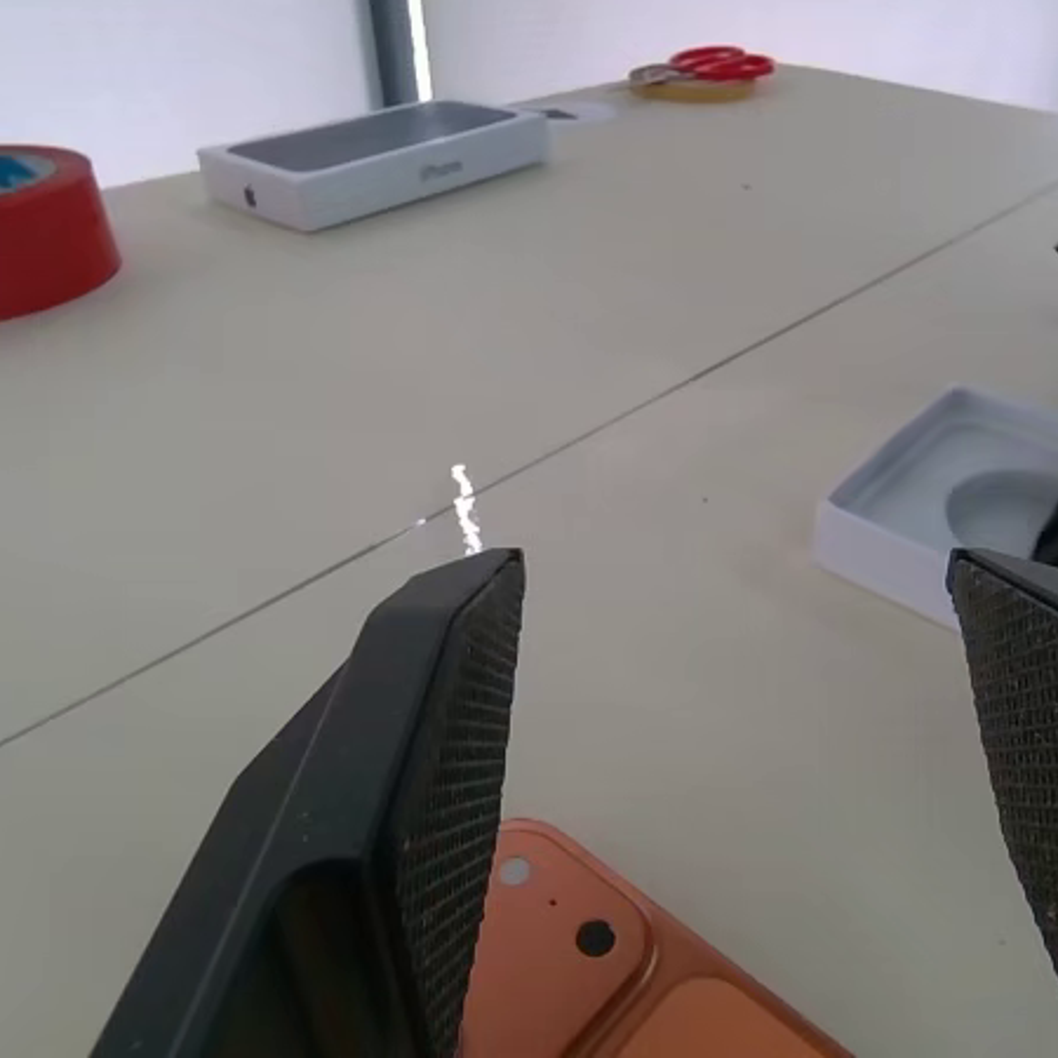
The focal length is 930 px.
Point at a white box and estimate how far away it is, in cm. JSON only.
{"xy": [313, 177], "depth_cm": 48.1}
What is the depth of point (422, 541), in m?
0.268
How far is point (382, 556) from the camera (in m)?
0.262
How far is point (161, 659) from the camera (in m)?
0.227
